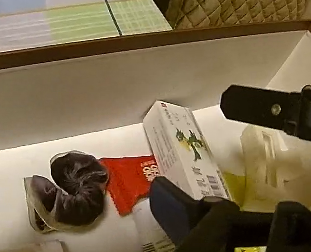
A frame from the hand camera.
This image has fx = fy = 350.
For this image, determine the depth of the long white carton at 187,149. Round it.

27 cm

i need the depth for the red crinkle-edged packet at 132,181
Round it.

27 cm

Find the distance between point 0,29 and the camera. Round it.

34 cm

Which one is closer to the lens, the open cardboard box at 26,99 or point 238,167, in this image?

the open cardboard box at 26,99

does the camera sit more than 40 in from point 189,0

no

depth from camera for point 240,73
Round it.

32 cm

